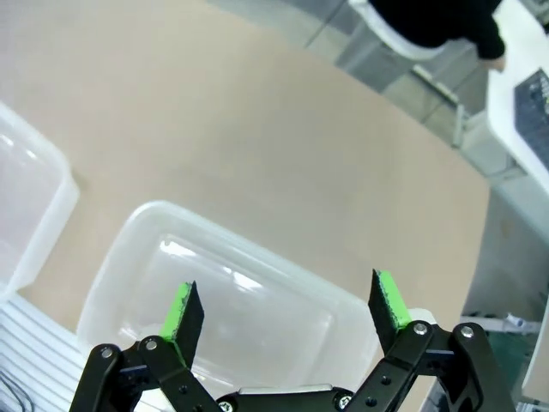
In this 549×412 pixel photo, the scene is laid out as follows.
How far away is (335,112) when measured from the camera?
51.2cm

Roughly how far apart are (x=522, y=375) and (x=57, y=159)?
1.699 metres

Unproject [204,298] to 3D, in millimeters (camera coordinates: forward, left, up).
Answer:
(408, 96, -117)

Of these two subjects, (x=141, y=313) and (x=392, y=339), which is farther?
(x=141, y=313)

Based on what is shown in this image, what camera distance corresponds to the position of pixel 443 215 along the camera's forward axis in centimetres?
53.4

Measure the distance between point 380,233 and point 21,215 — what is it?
56.8 centimetres

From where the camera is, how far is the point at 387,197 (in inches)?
19.97

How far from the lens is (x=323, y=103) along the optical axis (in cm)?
51.0

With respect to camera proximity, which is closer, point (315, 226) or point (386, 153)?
point (315, 226)

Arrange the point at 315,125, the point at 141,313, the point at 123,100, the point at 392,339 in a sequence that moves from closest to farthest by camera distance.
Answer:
the point at 392,339 → the point at 141,313 → the point at 123,100 → the point at 315,125

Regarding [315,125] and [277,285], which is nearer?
[277,285]

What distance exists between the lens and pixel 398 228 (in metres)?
0.502

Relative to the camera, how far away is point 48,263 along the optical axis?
1.179 ft

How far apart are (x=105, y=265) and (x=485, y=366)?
0.328 metres

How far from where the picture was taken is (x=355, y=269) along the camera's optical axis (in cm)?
47.0

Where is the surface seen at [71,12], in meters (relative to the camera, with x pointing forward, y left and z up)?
(0.425, 0.397, 0.390)

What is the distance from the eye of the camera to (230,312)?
0.414 meters

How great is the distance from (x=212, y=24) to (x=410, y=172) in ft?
1.477

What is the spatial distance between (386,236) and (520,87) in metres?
0.670

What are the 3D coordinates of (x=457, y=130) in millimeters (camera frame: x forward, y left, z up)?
(1890, -1283, 572)

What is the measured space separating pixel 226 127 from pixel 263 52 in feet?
0.545

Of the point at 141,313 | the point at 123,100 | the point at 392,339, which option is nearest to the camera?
the point at 392,339

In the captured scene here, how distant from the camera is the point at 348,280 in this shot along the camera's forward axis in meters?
0.464
